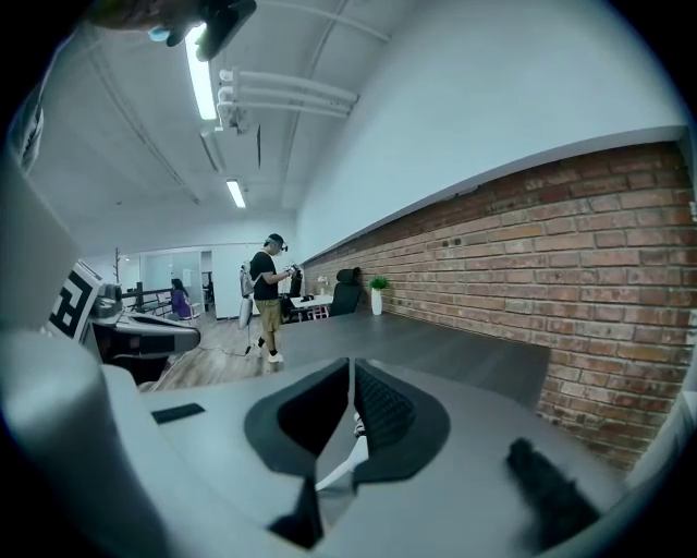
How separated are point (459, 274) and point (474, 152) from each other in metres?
0.557

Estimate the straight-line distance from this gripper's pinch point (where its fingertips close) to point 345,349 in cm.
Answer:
62.7

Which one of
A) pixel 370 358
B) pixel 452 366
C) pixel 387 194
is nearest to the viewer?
pixel 452 366

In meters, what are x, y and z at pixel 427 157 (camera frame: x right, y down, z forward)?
(0.374, -0.609, 0.671)

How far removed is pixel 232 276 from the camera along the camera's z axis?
3.910 meters

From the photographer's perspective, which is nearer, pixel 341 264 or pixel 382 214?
pixel 382 214

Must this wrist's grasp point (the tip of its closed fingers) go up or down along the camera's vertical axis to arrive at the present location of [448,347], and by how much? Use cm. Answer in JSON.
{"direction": "down", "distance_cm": 22.3}

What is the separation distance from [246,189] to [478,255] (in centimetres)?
395.0

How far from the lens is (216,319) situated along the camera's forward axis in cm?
387.1

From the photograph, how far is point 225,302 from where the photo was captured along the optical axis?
3843 mm

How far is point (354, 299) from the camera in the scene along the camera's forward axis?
149.6 centimetres

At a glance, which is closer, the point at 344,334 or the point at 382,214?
the point at 344,334

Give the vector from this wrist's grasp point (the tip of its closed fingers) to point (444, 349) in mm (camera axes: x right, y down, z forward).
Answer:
(373, 225, 469)

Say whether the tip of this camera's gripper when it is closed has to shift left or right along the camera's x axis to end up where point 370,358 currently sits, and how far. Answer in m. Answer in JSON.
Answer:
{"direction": "right", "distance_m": 0.076}

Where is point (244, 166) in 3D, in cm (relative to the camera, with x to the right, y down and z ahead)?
(-167.6, -175.4, 198.5)

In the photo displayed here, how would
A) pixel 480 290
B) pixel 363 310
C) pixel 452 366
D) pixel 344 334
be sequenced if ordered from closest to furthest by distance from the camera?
pixel 452 366
pixel 480 290
pixel 344 334
pixel 363 310

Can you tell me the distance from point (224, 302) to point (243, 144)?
391.7cm

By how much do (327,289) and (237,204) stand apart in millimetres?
3009

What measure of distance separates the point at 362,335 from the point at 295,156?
9.818ft

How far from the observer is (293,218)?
4.522m

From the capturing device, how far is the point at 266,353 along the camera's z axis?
216.9 cm

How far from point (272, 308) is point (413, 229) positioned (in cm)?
176.7

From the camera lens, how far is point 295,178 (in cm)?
298.4

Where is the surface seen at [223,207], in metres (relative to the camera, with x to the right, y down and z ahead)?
(-3.628, -2.019, 3.727)

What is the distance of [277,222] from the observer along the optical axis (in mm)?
4350

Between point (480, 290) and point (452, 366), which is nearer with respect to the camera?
point (452, 366)

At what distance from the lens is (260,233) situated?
4.185 meters
